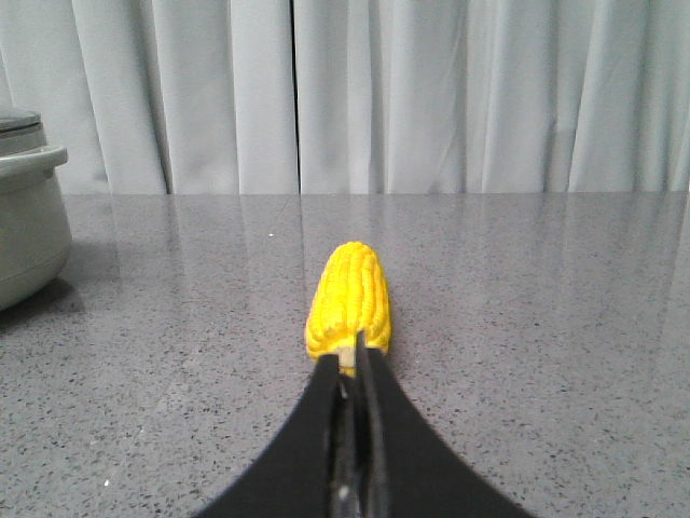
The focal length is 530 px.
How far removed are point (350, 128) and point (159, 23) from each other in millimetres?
288

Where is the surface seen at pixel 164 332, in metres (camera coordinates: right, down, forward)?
(-0.127, 0.062, 0.382)

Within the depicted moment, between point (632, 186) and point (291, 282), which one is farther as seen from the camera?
point (632, 186)

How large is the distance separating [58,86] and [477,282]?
0.639m

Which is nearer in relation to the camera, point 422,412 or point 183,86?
point 422,412

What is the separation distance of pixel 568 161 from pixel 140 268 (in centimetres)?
58.9

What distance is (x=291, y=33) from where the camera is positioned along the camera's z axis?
2.352 feet

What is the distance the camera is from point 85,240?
0.595 m

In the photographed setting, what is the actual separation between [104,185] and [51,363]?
0.511 metres

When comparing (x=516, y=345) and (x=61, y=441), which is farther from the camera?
(x=516, y=345)

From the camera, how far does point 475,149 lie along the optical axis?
0.757 metres

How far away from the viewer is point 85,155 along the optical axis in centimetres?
78.2

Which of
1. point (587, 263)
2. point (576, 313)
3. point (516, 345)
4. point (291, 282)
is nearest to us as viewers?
point (516, 345)

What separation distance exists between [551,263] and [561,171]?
12.48 inches

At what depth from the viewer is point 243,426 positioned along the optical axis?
280mm

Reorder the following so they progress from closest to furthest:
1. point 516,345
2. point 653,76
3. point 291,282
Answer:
point 516,345
point 291,282
point 653,76

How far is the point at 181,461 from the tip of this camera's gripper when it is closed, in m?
0.176

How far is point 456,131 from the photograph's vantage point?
2.446ft

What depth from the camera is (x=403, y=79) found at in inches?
28.37

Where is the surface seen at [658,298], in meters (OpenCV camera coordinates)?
(0.250, 0.041, 0.423)

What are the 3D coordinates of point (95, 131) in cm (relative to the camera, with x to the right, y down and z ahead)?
(-35.4, -16.6, 77.0)

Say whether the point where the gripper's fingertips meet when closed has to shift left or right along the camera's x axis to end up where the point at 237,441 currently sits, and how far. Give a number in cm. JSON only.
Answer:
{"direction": "left", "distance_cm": 5.5}

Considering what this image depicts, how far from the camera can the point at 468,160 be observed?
30.13 inches

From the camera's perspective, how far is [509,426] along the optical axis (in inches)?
10.83

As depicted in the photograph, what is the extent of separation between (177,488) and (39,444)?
0.279 ft

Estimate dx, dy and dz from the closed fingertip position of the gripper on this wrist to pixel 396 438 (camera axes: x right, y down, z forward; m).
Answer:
(0.005, -0.004, -0.038)

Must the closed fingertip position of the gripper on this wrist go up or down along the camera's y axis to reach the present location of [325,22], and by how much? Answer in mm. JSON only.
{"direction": "up", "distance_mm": 327}
